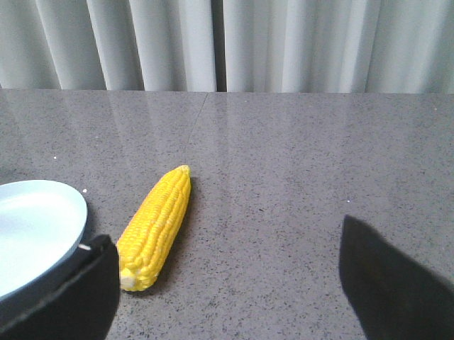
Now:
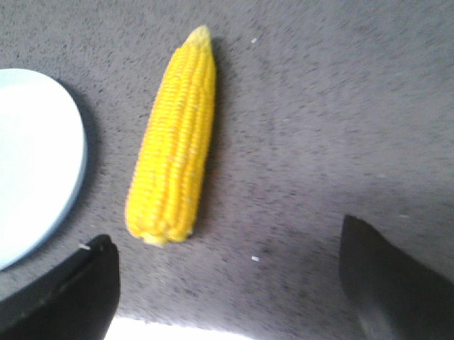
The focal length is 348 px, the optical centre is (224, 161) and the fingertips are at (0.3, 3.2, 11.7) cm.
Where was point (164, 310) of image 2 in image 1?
out of view
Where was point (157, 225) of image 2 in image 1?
[135, 259]
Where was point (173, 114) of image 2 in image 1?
[159, 199]
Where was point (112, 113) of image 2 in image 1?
[108, 214]
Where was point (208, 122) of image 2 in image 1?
[181, 212]
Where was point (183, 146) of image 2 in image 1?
[162, 217]
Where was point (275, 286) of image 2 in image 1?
[215, 328]
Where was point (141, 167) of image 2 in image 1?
[130, 226]
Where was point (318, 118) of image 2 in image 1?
[258, 223]
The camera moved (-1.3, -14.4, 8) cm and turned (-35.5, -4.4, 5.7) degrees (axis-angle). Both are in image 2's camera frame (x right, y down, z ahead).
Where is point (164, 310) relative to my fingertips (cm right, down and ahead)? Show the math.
Same point in image 1: out of view, so can't triangulate
Depth ≈ 25.0 cm
Right of the camera = (x - centre x) · depth / focal length = (164 - 224) · 25.0 / 348 = -4.3 cm
Down from the camera = (y - centre y) · depth / focal length = (310 - 161) · 25.0 / 348 = 10.7 cm
Offset = (right, down, depth) - fingertips = (-4.3, 10.7, 25.0) - (0.3, 3.2, 11.7) = (-4.6, 7.5, 13.3) cm
Between the fingers? no
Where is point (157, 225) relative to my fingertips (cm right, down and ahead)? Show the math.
Same point in image 1: (135, 259)
Lens distortion: small
Corrected for the turn = (135, 259) rotated by (35.5, 4.4, -5.7) degrees = (162, 44)
Disparity in y = 44 - 225 = -181 px
Pixels from centre = 44 - 161 = -117 px
Depth = (focal length · move down - pixels from centre · move ahead) / disparity = (348 · (-14.4) - (-117) · 8) / (-181) = (-5011.2 - (-936)) / (-181) = -4075.2 / (-181) = 22.5 cm
Right of the camera = (x - centre x) · depth / focal length = (157 - 224) · 22.5 / 348 = -4.3 cm
Down from the camera = (y - centre y) · depth / focal length = (225 - 161) · 22.5 / 348 = 4.1 cm
Offset = (right, down, depth) - fingertips = (-4.3, 4.1, 22.5) - (0.3, 3.2, 11.7) = (-4.6, 0.9, 10.8) cm
Between the fingers? no
